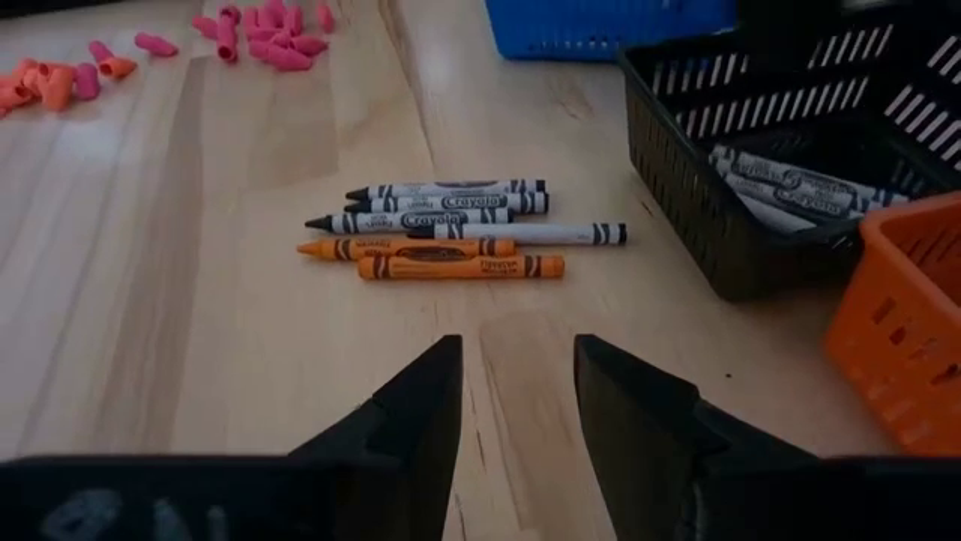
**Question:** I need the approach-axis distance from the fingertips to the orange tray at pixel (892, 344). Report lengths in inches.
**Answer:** 1.0 inches

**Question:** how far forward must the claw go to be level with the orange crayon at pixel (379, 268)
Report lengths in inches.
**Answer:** 3.5 inches

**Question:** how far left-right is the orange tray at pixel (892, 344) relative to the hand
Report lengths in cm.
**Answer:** right 10.5 centimeters

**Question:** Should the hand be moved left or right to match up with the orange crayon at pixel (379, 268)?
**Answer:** left

